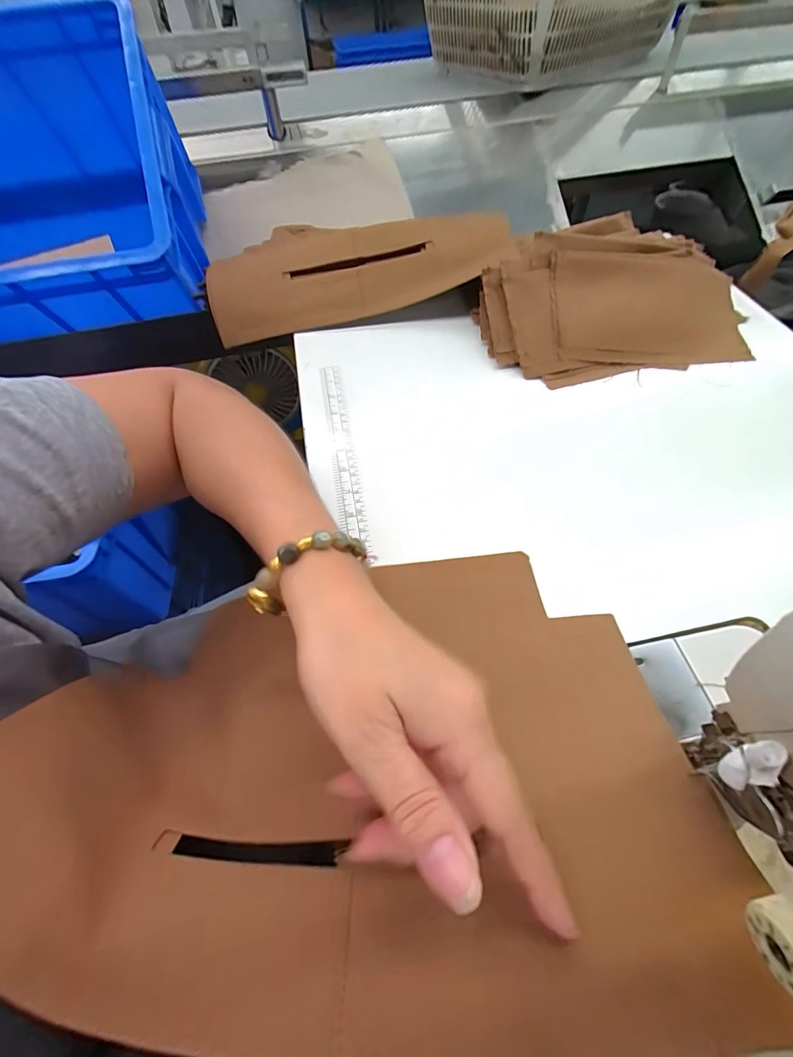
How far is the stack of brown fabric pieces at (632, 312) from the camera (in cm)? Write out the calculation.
Opposite edges: (479, 319), (730, 282)
Physical size ≈ 27.2 cm
Size in the image = √((730 - 479)² + (319 - 282)²) = 254 px
Focal length ≈ 390 px
Depth = focal length · physical size / size in the image = 390 · 27.2 / 254 = 41.8 cm
